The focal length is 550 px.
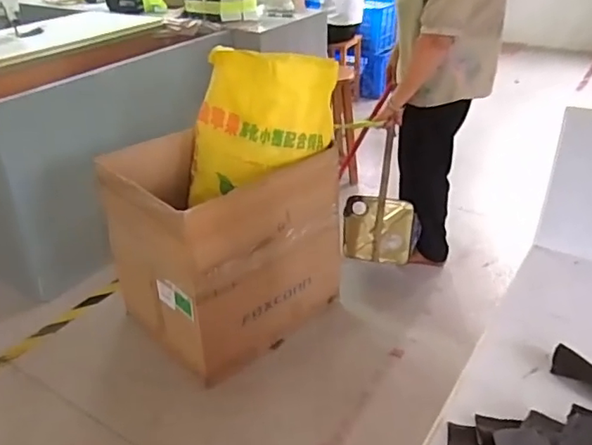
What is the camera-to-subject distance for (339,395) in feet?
5.567

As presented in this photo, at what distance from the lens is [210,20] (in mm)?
2632

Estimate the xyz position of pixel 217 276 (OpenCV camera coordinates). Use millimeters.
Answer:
(-223, 153, 1567)

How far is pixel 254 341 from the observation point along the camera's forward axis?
1.767 metres

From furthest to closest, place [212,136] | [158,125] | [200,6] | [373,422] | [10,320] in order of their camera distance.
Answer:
[200,6] > [158,125] > [10,320] > [212,136] > [373,422]

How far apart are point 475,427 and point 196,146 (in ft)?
4.786

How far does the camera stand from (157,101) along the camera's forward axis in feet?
7.583

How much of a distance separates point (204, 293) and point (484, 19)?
1.156 meters

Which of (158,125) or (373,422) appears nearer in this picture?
(373,422)

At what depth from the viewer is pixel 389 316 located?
6.690 feet

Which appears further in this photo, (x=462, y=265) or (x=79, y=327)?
(x=462, y=265)

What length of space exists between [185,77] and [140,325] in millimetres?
1089

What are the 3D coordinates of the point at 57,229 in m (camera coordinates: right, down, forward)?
(-0.903, 0.028, 2.083)

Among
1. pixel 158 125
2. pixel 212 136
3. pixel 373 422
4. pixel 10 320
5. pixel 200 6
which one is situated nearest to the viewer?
pixel 373 422

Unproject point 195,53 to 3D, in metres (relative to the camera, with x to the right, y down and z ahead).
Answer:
(-0.434, -0.729, 2.386)

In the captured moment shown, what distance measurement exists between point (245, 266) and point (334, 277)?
17.74 inches

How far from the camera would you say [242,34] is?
8.402 ft

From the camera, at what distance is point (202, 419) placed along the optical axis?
1623 millimetres

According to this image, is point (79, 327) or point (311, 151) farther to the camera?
point (79, 327)

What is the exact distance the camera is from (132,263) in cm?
182.1

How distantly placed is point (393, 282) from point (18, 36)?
1992 mm

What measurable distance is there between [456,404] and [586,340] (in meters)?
0.263

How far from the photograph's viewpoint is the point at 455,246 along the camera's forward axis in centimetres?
241.5
